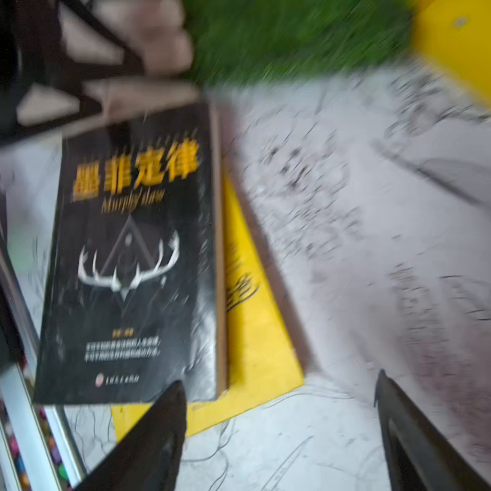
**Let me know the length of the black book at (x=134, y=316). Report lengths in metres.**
0.204

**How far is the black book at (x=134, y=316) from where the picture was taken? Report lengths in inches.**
7.8

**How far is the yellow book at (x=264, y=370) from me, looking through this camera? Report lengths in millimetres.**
191

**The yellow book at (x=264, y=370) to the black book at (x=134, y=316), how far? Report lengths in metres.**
0.100

